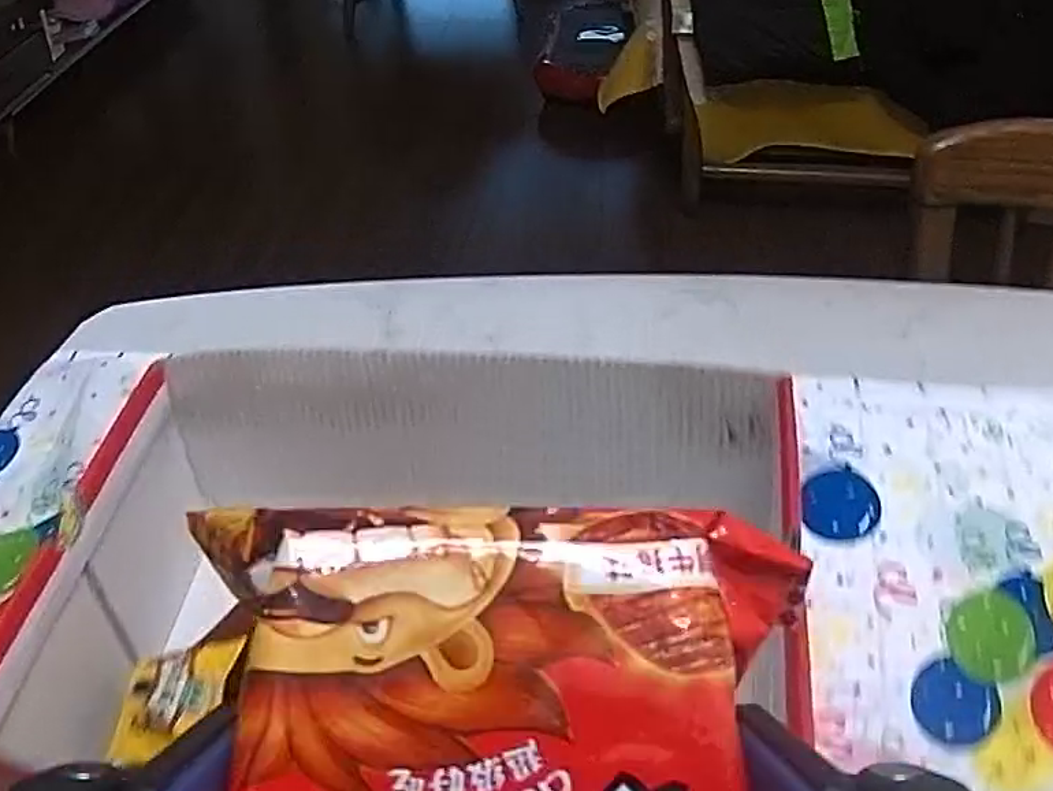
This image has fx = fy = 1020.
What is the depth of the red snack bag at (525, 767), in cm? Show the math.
Real size ≈ 6.4 cm
Edges: (233, 765), (743, 770)
Size in pixels = sqrt((743 - 233)^2 + (770 - 765)^2) = 510 px
Distance = focal length * real size / size in pixels = 1020 * 6.4 / 510 = 12.8 cm
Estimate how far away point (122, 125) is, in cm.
286.3
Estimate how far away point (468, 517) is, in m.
0.14
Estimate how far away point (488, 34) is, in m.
3.08
